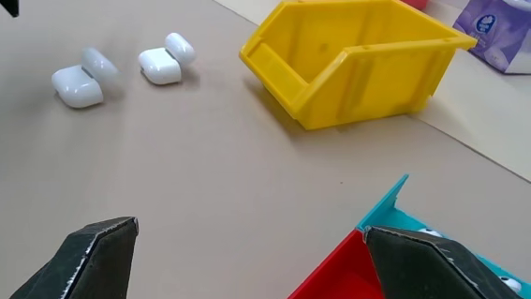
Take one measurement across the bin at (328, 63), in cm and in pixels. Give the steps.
Physical span ≈ 18.3 cm
Edges: (248, 67), (452, 57)
Span in the image = √((452 − 248)² + (67 − 57)²) = 204 px
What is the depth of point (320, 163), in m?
0.301
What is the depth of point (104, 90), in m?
0.347
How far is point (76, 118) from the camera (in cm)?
31.3
